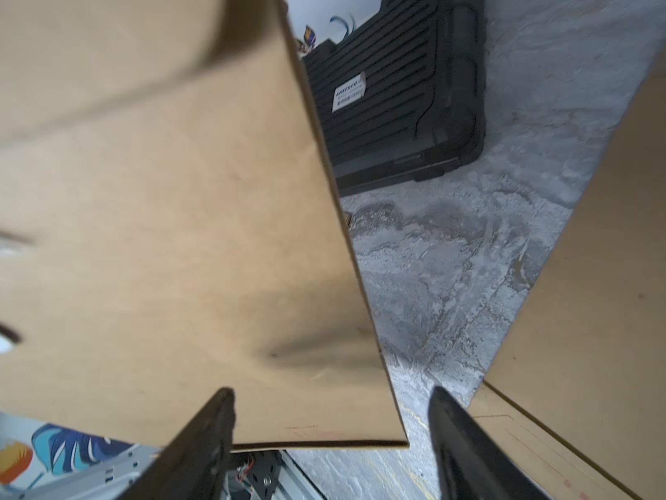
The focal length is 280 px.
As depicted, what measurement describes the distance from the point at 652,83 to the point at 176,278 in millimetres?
397

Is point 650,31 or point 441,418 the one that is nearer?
point 441,418

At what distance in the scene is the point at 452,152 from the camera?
314 millimetres

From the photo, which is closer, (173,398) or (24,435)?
(173,398)

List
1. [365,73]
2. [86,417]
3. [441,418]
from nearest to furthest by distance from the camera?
[441,418], [86,417], [365,73]

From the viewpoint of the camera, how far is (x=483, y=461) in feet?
0.21

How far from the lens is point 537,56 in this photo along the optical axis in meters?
0.32

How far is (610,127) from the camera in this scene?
0.26 metres

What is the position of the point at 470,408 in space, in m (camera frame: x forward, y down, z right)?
(0.292, 0.152, 0.142)

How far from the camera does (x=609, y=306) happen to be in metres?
0.24

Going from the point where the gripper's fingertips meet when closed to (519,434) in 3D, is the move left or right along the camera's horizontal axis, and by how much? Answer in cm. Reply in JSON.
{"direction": "right", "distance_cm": 17.2}

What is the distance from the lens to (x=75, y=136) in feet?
0.15

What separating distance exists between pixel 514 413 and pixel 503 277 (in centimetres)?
12.1

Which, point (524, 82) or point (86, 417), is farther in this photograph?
point (524, 82)

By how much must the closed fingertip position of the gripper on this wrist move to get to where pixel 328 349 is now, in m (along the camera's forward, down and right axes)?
(0.022, -0.010, -0.002)

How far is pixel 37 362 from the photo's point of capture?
114mm

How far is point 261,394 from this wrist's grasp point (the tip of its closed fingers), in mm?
77

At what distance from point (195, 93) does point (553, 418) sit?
1.106 ft

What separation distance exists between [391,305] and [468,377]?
0.392 ft

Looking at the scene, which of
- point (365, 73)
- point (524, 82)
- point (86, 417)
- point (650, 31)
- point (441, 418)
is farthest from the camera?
point (365, 73)

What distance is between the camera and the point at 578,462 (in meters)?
0.23

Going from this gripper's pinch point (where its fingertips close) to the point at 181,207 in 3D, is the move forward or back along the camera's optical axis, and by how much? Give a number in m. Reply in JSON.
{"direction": "back", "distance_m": 0.040}

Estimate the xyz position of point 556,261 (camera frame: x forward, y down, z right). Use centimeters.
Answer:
(26.8, 1.0, 21.4)

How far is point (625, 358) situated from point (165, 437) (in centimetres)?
36.9

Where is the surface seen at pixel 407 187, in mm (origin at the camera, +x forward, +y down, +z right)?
(407, -85, 108)

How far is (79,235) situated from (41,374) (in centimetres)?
11.4

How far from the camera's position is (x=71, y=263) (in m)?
0.07
